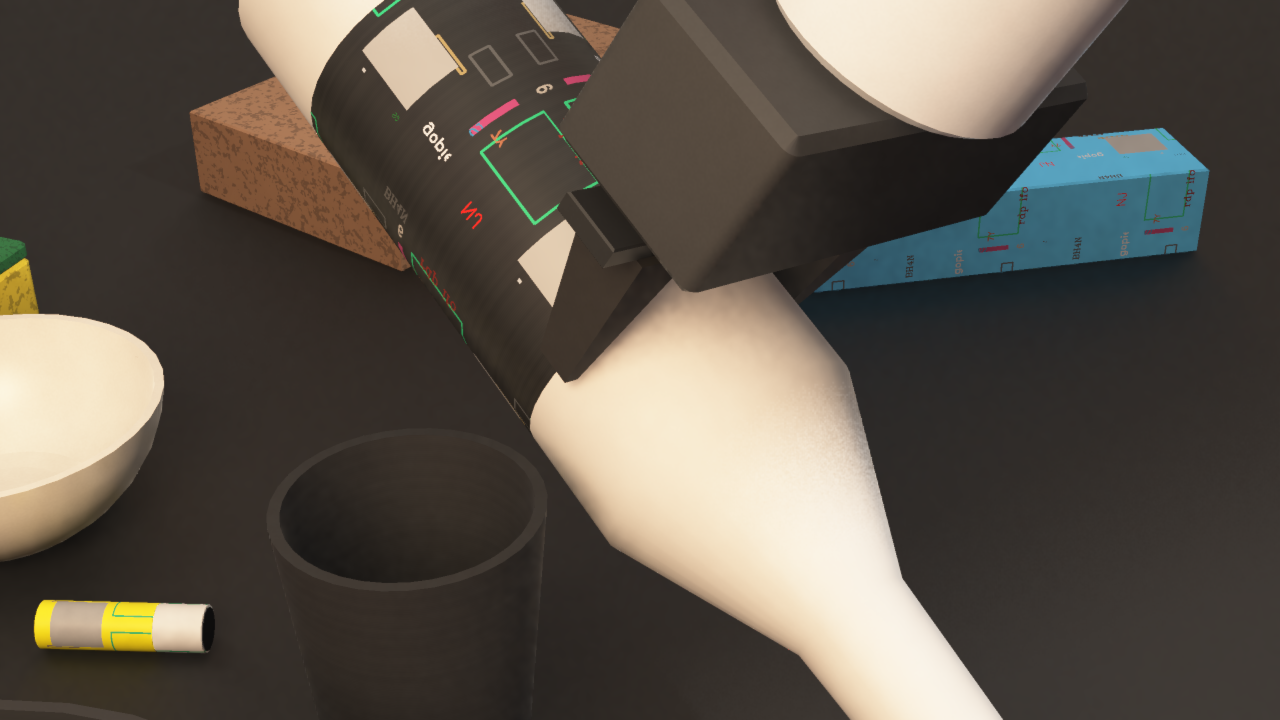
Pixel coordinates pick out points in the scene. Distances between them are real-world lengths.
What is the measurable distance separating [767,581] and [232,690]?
177 mm

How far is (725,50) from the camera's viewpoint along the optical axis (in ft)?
1.244

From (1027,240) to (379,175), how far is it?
1.094ft

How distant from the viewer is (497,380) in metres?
0.485

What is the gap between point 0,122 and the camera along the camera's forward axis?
2.909ft

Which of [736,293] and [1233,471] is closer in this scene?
[736,293]

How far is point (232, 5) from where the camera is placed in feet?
3.345

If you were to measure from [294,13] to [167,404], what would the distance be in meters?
0.213

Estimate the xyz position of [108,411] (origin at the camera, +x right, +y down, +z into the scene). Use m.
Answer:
(-0.180, 0.017, 0.631)

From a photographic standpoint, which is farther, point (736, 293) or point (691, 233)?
point (736, 293)

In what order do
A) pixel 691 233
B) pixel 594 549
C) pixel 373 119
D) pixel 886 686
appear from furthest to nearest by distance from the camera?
pixel 594 549 > pixel 373 119 > pixel 886 686 > pixel 691 233

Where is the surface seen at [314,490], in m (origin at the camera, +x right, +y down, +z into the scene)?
(-0.080, 0.032, 0.458)

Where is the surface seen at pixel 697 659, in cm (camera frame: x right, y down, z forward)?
(1.7, 8.8, 54.6)

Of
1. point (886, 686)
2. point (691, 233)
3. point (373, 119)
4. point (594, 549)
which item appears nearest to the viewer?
point (691, 233)

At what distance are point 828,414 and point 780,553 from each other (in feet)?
0.120

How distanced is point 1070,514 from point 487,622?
0.249 metres

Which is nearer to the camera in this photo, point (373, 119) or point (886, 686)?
point (886, 686)

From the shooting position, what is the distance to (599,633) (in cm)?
55.7

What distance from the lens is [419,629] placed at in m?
0.421

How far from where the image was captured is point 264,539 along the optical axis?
23.57 inches

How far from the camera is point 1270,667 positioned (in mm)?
540

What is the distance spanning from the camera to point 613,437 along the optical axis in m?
0.453
